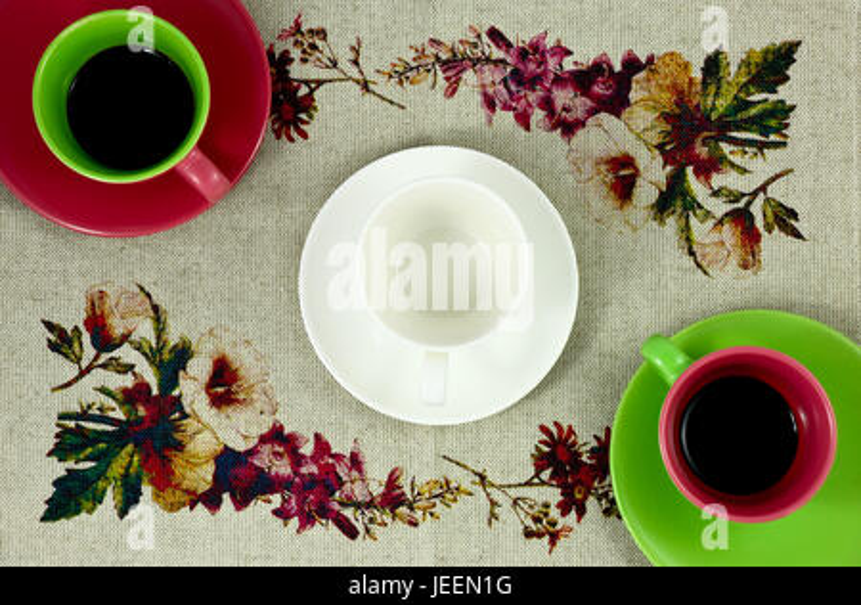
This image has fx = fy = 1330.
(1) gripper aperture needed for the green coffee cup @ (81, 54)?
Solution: 7.8 centimetres.
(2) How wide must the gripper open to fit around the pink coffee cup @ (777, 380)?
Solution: 7.6 centimetres.
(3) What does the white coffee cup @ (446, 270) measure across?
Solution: 8.0 centimetres.
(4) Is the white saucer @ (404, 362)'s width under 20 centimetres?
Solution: Yep.
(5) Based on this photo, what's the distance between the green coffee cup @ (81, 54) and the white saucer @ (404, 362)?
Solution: 20.2 centimetres.
